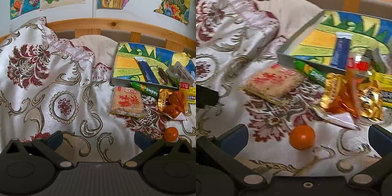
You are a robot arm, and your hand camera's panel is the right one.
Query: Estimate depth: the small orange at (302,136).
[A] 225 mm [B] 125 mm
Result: A
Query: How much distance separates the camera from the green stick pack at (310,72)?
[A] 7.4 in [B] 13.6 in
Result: B
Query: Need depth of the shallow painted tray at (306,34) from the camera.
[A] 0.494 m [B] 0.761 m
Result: A
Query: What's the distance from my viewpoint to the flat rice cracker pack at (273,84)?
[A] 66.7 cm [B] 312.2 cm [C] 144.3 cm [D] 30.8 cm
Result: D
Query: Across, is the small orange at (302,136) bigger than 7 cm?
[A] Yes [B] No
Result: B
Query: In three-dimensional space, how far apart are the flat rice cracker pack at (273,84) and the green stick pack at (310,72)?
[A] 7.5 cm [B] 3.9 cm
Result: A
